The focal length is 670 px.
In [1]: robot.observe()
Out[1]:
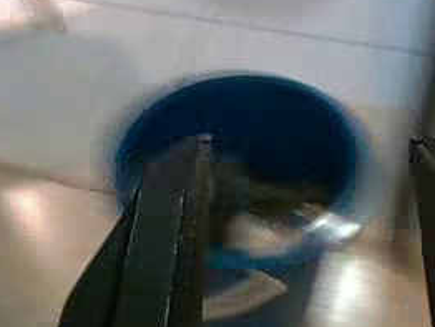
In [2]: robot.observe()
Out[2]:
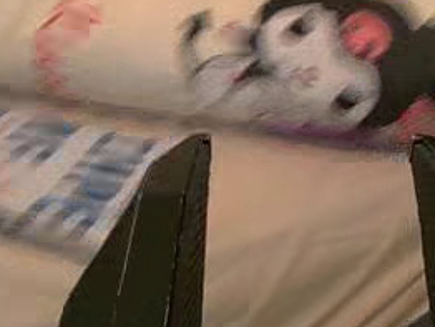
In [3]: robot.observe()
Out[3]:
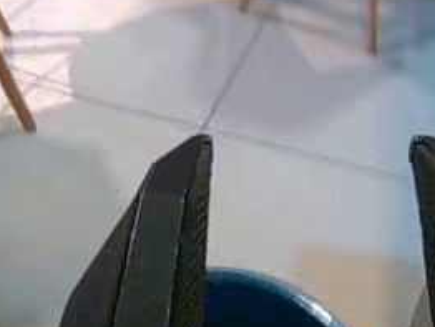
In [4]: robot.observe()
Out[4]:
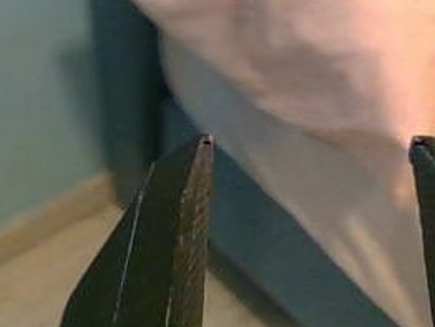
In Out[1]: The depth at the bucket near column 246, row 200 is 800 millimeters.
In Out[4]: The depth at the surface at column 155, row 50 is 870 millimeters.
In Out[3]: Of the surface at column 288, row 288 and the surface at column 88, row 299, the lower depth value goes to the surface at column 88, row 299.
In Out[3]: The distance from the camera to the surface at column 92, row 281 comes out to 82 millimeters.
